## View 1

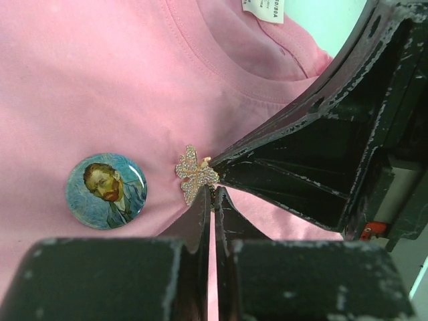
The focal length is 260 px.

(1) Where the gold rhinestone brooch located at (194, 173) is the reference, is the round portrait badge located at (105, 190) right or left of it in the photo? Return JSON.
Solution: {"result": "left"}
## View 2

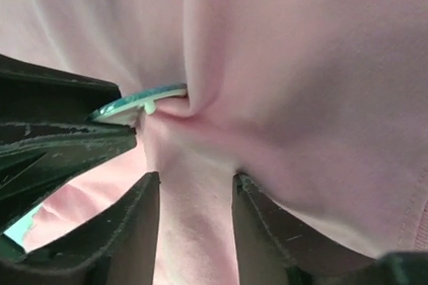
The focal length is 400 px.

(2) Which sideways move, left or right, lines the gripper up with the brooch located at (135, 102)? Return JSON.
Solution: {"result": "left"}
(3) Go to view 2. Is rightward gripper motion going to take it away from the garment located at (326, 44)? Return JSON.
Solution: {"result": false}
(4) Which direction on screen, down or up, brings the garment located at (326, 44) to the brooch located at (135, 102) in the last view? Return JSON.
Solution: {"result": "down"}
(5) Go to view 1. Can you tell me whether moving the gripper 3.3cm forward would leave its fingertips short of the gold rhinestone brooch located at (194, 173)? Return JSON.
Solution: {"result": false}
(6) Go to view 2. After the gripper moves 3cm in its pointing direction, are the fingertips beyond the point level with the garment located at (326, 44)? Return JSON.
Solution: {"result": true}
